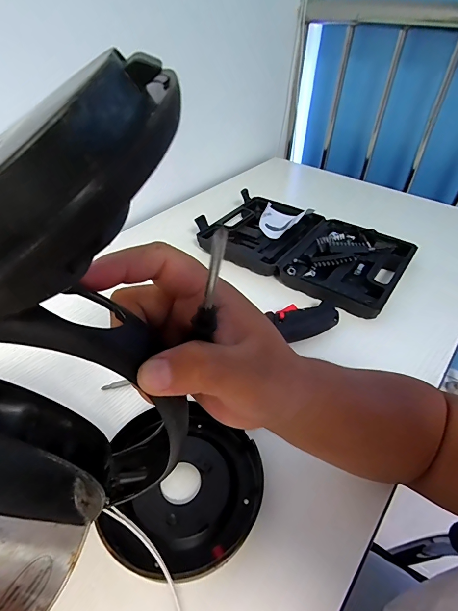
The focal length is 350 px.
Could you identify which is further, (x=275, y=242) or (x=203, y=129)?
(x=203, y=129)

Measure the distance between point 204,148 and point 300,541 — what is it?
51.78 inches

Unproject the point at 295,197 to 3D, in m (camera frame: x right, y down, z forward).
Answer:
(0.223, -0.363, 1.179)

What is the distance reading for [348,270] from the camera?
0.586 meters

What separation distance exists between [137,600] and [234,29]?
4.366ft

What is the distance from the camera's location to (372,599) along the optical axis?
0.414 metres

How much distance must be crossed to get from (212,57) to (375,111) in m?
0.575

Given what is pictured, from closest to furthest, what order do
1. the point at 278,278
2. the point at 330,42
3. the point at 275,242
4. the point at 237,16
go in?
the point at 278,278, the point at 275,242, the point at 330,42, the point at 237,16

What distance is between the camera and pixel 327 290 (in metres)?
0.543

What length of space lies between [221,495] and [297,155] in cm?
108.0

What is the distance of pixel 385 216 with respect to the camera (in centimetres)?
100.5

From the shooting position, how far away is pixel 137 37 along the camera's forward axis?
125.7 cm

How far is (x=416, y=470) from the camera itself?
0.931 feet

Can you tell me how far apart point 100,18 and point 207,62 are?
0.425 m

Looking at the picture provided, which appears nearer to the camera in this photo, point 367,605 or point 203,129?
point 367,605

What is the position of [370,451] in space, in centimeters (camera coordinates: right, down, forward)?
(10.3, 10.7, 25.6)

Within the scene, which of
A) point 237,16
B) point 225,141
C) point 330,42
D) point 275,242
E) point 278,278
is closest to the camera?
point 278,278

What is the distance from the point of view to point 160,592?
11.28 inches

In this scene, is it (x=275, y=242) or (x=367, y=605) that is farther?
(x=275, y=242)

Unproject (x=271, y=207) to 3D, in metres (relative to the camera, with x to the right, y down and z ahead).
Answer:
(0.090, -0.207, 0.743)

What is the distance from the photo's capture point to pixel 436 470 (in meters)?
0.283

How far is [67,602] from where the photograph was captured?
275 millimetres

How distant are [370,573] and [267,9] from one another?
1253 millimetres
